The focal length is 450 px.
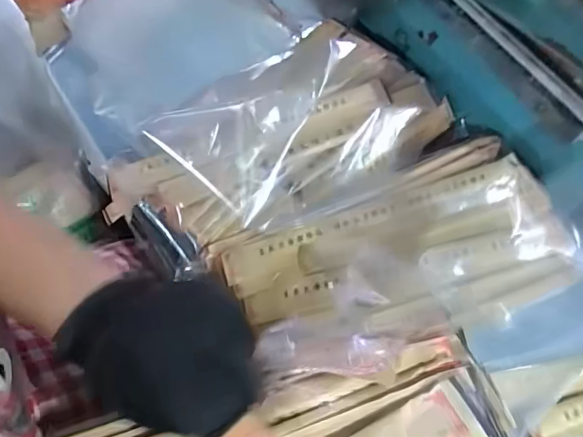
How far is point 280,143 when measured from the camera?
1.318 ft

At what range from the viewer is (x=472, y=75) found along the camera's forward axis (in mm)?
420

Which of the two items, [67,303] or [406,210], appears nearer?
[67,303]

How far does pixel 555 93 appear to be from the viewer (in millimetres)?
369

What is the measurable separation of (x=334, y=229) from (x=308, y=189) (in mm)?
53

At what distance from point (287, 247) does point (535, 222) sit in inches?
8.03

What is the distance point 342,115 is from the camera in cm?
41.1

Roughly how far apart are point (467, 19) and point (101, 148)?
1.267 feet

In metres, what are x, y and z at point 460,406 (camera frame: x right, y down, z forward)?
(0.075, 0.083, 0.199)

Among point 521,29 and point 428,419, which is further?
point 521,29

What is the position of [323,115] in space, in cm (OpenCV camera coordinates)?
(2.9, -9.4, 40.9)

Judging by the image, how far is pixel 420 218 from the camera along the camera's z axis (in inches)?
14.32

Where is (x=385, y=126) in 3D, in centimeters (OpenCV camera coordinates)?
(8.7, -8.5, 41.6)

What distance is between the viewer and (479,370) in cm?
20.3

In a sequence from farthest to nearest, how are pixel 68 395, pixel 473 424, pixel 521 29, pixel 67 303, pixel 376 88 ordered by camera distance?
1. pixel 376 88
2. pixel 521 29
3. pixel 68 395
4. pixel 67 303
5. pixel 473 424

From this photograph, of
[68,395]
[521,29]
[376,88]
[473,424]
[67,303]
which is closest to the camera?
[473,424]

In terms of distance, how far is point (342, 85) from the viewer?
42.6 centimetres

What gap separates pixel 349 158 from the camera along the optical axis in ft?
1.34

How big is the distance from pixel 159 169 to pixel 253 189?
0.09m

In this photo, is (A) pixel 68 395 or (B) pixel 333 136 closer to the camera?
(A) pixel 68 395

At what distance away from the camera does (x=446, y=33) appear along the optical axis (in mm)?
423

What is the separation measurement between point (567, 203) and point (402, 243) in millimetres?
147

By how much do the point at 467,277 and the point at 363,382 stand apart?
178 mm
